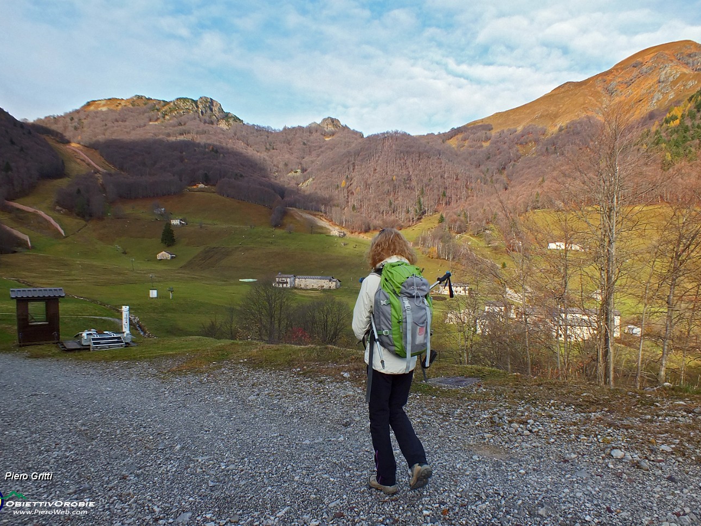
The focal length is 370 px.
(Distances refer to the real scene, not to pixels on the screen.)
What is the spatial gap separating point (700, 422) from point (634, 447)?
5.06 ft

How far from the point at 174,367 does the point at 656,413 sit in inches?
448

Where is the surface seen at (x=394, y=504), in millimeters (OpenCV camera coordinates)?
(455, 2495, 3793)

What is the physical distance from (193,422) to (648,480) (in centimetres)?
642

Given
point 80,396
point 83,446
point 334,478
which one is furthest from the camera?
point 80,396

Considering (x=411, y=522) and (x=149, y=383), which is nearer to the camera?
(x=411, y=522)

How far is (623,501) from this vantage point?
3765 mm

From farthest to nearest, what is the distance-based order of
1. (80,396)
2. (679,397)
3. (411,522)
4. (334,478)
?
(80,396) > (679,397) > (334,478) > (411,522)

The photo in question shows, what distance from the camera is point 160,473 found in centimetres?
450

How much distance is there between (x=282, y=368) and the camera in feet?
32.0

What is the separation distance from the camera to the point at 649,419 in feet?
18.5

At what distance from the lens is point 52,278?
2255 inches

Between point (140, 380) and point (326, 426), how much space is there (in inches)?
256

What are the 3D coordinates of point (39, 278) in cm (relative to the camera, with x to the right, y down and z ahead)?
(-4821, 252, 5531)

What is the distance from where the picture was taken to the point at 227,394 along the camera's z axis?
7.95 meters

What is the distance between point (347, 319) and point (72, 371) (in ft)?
123

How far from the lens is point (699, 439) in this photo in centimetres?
496

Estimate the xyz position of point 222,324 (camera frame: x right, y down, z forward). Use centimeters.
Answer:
(-1552, 738, 4362)

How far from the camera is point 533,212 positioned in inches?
637

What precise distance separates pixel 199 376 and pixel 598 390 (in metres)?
9.07

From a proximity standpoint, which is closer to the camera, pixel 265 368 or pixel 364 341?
pixel 364 341

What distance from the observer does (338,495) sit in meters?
3.95

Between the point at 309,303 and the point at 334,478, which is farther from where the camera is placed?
the point at 309,303
